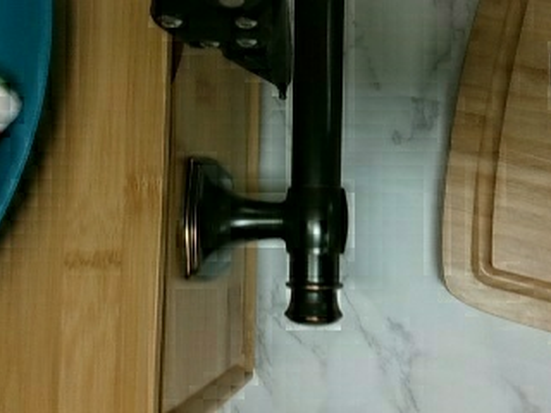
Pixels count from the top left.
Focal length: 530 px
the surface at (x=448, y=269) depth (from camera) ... 27.6 cm
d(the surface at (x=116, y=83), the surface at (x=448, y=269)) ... 18.6 cm
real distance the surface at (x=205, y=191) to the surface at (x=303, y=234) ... 4.4 cm
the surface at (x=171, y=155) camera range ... 20.2 cm
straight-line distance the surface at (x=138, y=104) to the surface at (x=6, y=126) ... 4.3 cm
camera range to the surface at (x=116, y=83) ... 19.8 cm
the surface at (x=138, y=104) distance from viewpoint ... 19.6 cm
